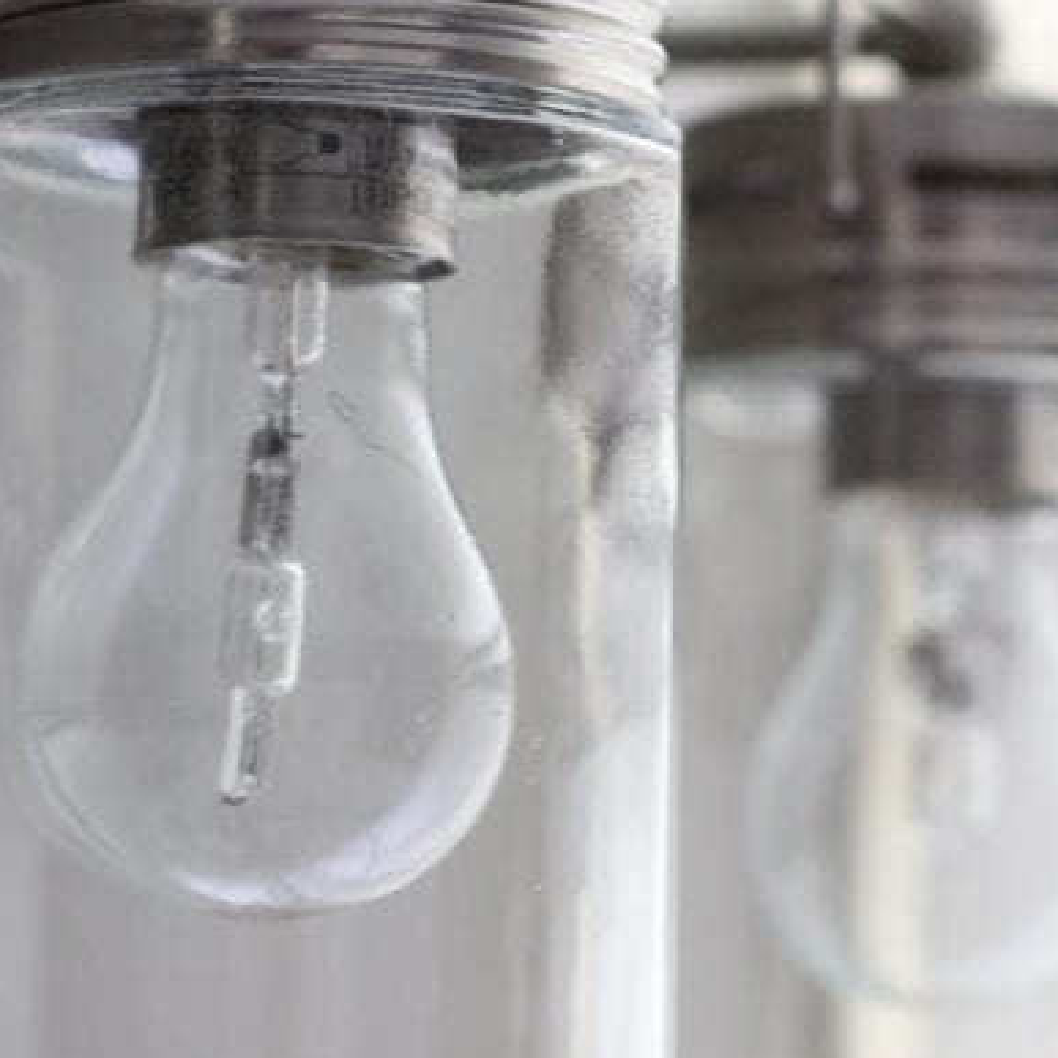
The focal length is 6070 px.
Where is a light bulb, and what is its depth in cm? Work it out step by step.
Location: (272, 602)
Opposite edges: (255, 911), (293, 244)
Span in the image = √((293 − 255)² + (911 − 244)²) = 668 px
Physical span ≈ 8.0 cm
Depth = focal length × physical span / span in the image = 6070 × 8.0 / 668 = 72.7 cm
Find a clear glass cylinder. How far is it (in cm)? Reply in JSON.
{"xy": [291, 682], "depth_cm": 72.3}
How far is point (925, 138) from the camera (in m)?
0.93
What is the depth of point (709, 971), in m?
1.02
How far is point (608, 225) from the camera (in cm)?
76.1
